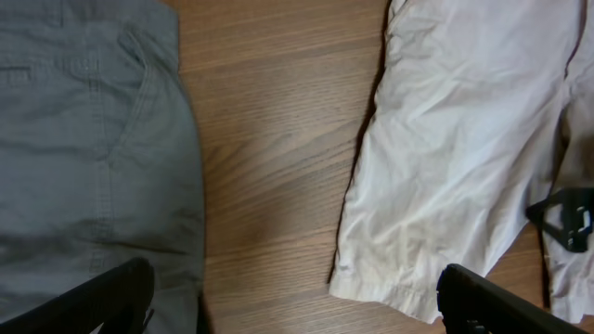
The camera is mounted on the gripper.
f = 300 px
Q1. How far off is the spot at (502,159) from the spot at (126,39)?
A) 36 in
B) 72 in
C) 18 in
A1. C

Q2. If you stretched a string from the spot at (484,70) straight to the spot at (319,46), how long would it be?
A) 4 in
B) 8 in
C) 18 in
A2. B

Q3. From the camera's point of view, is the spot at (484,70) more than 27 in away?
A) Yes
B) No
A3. B

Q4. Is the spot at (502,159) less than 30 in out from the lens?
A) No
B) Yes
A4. B

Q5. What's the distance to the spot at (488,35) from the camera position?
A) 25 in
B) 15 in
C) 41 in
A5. B

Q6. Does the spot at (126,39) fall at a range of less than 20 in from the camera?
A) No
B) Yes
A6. B

